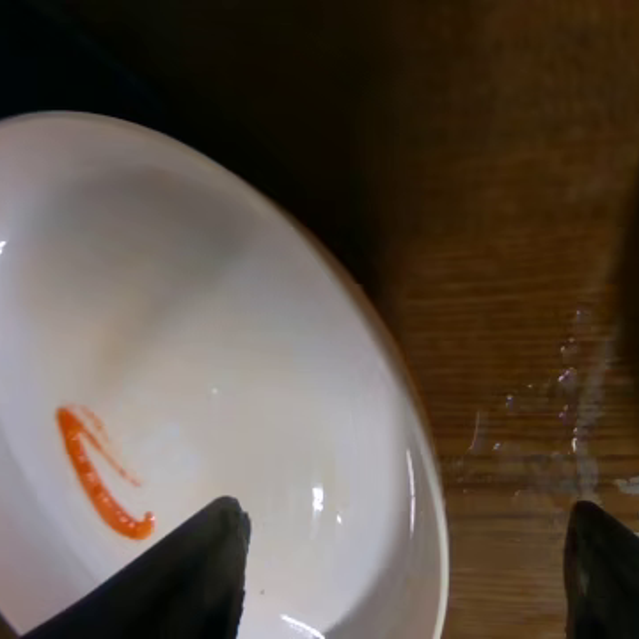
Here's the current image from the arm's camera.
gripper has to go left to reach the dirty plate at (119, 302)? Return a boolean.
true
